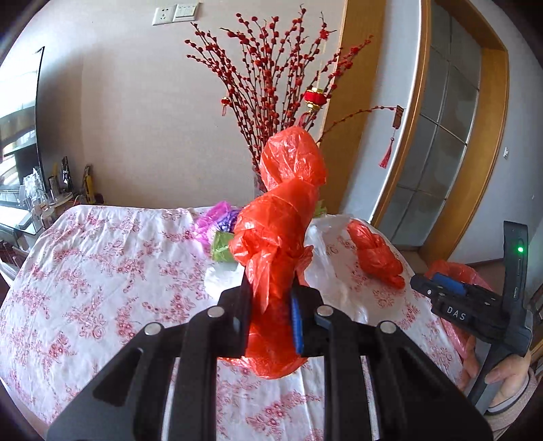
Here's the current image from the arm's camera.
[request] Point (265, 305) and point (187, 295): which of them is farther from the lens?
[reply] point (187, 295)
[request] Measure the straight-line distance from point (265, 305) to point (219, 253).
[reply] 6.8 in
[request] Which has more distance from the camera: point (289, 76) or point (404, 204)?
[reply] point (404, 204)
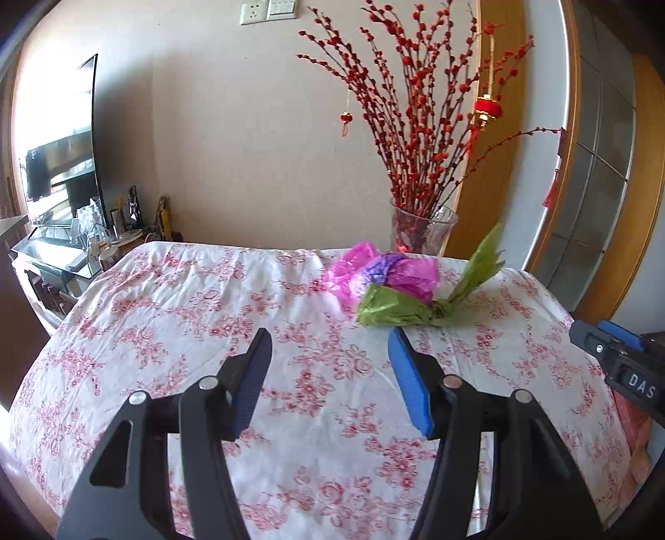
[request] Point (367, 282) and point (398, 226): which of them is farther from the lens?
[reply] point (398, 226)
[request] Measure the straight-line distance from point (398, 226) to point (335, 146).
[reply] 13.8 in
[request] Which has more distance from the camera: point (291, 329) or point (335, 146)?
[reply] point (335, 146)
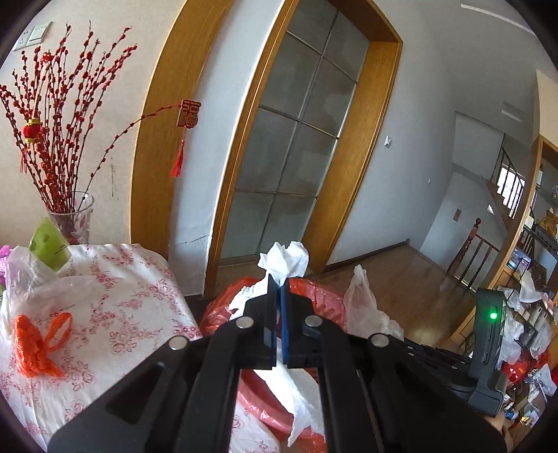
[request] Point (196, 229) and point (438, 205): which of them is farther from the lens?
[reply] point (438, 205)
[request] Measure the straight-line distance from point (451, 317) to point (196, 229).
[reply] 107.9 in
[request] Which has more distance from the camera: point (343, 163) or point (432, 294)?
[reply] point (432, 294)
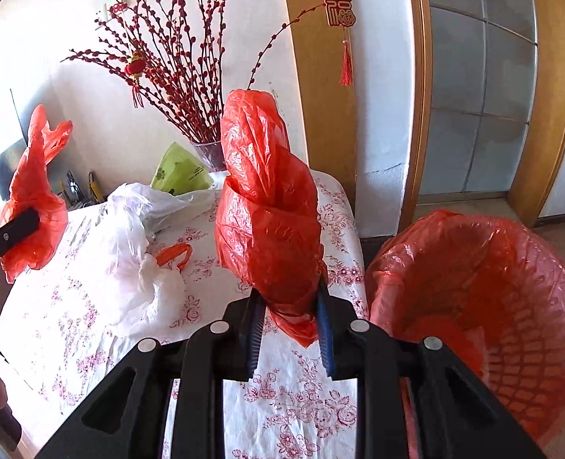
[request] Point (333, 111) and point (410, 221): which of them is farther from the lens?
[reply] point (410, 221)
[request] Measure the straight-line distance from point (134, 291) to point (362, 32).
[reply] 30.1 in
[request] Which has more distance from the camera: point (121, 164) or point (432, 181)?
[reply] point (432, 181)
